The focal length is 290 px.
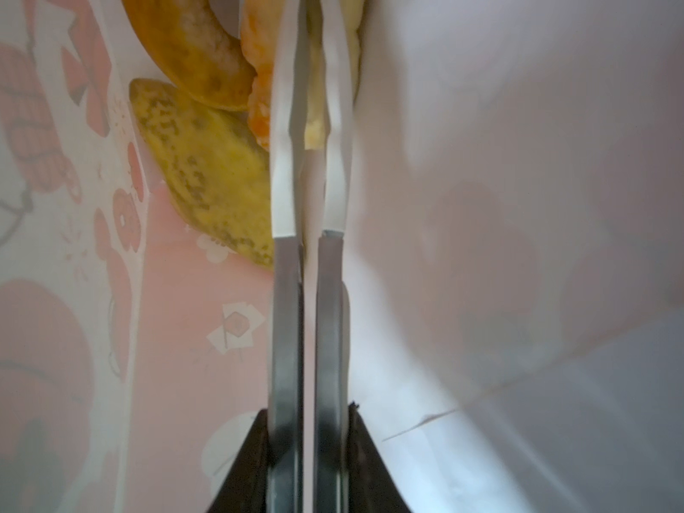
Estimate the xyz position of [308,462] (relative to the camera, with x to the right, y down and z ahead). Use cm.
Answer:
(-1.0, 5.5, 8.1)

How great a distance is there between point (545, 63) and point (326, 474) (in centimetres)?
12.3

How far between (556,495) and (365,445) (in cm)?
7.4

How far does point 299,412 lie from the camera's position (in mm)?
77

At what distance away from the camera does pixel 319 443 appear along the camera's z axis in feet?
0.26

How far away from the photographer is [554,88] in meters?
0.09

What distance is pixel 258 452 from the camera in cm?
6.9

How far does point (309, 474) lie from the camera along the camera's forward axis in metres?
0.08

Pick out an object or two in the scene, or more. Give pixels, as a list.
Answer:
- spotty yellow croissant (204, 178)

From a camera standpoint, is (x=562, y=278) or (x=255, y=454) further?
(x=562, y=278)

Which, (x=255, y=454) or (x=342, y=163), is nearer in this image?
(x=255, y=454)

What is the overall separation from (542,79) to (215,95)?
5.71 inches

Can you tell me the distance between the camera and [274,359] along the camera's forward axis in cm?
7.9

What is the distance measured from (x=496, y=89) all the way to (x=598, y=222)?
4.8 centimetres

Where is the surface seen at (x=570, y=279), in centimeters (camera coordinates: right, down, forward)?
(6.6, 0.6, 9.4)

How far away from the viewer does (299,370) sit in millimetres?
80

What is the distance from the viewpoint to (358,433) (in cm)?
8.2
